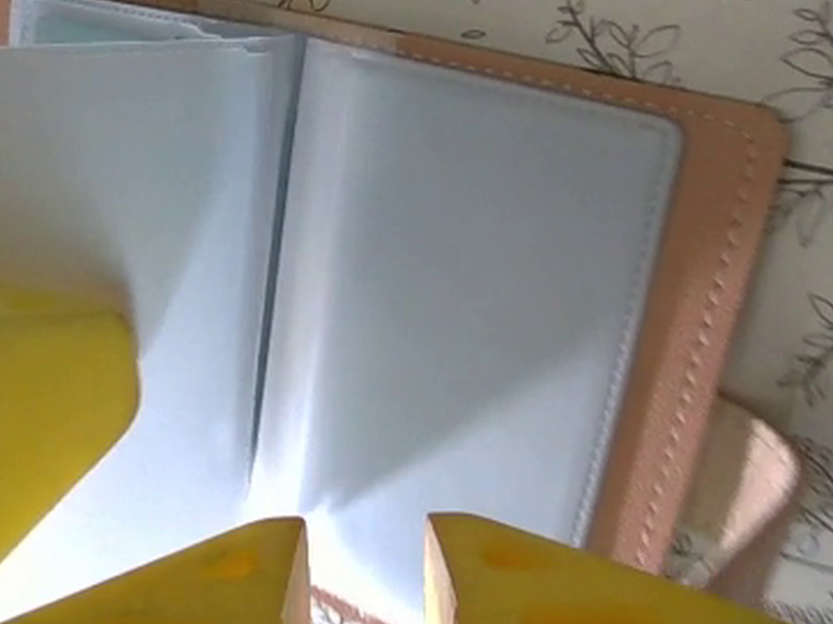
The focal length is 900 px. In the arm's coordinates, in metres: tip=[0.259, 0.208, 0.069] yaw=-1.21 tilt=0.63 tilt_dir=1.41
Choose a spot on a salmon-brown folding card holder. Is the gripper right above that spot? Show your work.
Salmon-brown folding card holder: pixel (429, 275)
Where the gripper would land: (544, 408)
Error right in the picture ≈ -0.020 m
Error up in the picture ≈ 0.019 m
Picture right, in the arm's axes = (cos(yaw), sin(yaw)) = (cos(-1.21), sin(-1.21)) = (0.353, -0.936)
Picture up, in the arm's axes = (-sin(yaw), cos(yaw)) = (0.936, 0.353)
Move = error right × picture right + error up × picture up = -0.020 × (0.353, -0.936) + 0.019 × (0.936, 0.353) = (0.011, 0.025) m
Target = tip + move = (0.259, 0.208) + (0.011, 0.025) = (0.270, 0.233) m
Length of the move = √(0.011² + 0.025²) = 0.027 m
Lined up (within 0.02 m)? 0.027 ≥ 0.02, so no
